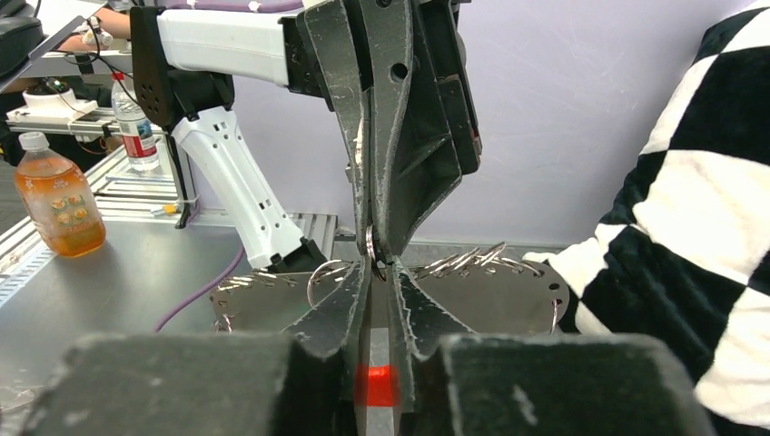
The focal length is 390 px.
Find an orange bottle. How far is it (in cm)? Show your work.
Pixel: (52, 185)
Edges: (29, 133), (83, 254)
Span in pixels = sqrt((83 - 29)^2 + (254 - 133)^2) = 133 px
Actual span ≈ 20.4 cm
Depth = focal length * actual span / span in pixels = 390 * 20.4 / 133 = 59.8 cm
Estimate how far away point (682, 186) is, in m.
0.516
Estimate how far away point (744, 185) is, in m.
0.463
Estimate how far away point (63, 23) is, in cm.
44.5
